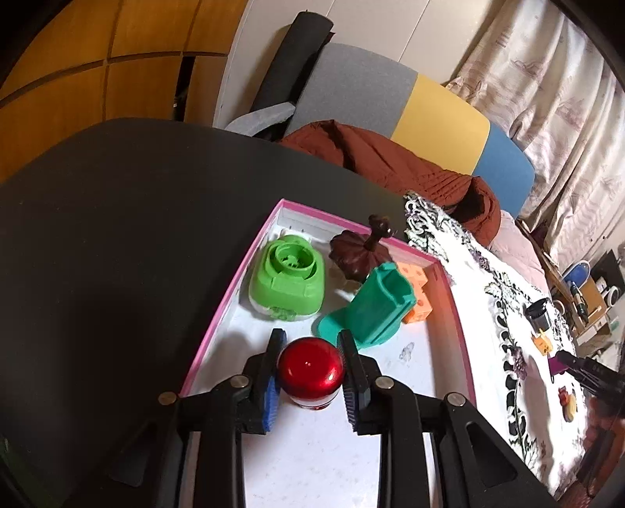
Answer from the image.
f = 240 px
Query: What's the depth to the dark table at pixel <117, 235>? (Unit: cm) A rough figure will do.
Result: Roughly 17 cm.
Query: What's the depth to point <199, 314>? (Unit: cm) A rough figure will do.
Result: Roughly 15 cm.
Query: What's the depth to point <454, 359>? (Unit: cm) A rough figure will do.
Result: Roughly 17 cm.
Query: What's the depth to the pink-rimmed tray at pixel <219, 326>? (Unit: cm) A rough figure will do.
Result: Roughly 14 cm.
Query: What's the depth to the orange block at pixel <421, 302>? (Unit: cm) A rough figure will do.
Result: Roughly 20 cm.
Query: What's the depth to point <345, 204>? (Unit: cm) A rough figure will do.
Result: Roughly 31 cm.
